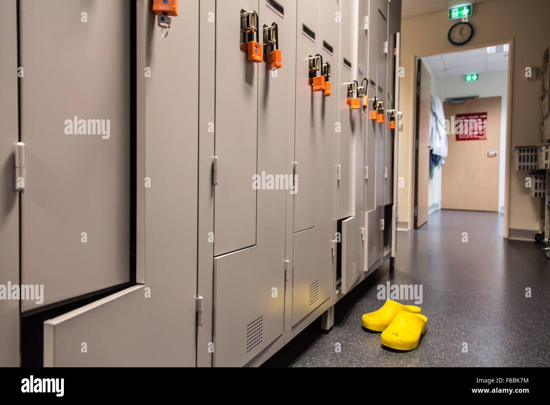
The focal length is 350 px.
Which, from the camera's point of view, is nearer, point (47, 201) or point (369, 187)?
point (47, 201)

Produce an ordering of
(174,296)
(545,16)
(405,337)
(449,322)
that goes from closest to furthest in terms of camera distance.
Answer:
(174,296) → (405,337) → (449,322) → (545,16)

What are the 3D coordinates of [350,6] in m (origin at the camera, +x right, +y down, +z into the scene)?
(0.44, -1.14, 2.05)

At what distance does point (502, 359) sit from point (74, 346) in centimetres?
171

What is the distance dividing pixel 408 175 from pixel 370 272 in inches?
122

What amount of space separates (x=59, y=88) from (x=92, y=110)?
7 centimetres

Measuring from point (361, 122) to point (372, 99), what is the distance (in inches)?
13.6

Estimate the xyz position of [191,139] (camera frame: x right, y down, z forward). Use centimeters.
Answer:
(-22, -17, 93)

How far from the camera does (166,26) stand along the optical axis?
0.79 metres

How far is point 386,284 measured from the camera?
2.76 meters

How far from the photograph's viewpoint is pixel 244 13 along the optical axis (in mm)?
1127

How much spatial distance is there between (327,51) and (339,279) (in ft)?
4.12

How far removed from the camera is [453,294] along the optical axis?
2.47 m

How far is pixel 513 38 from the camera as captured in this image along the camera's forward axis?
451 cm

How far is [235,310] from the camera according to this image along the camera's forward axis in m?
1.12

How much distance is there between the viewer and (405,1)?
4.71 meters

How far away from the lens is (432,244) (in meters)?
4.21

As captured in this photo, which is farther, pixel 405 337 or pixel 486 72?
pixel 486 72

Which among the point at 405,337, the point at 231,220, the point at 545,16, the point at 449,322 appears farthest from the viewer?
the point at 545,16

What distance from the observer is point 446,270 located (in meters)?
3.09

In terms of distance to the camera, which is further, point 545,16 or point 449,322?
point 545,16

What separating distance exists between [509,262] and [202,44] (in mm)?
3593
